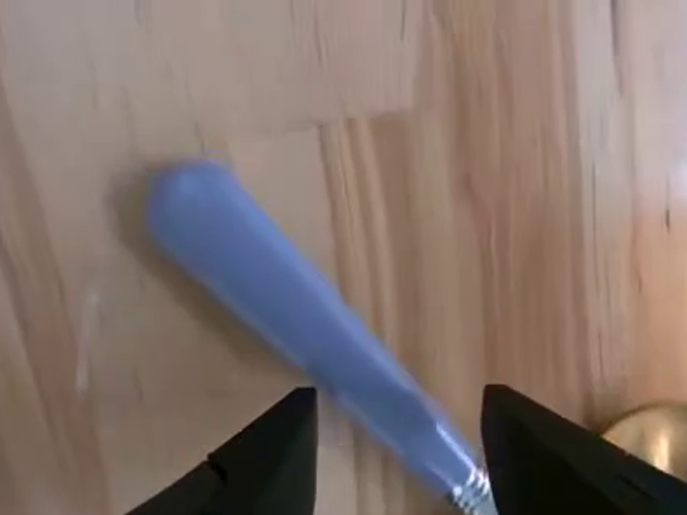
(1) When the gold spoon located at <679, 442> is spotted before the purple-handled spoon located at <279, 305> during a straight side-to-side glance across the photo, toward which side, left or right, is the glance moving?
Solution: left
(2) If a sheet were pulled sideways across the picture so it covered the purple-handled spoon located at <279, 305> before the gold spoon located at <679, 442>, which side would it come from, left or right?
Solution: left
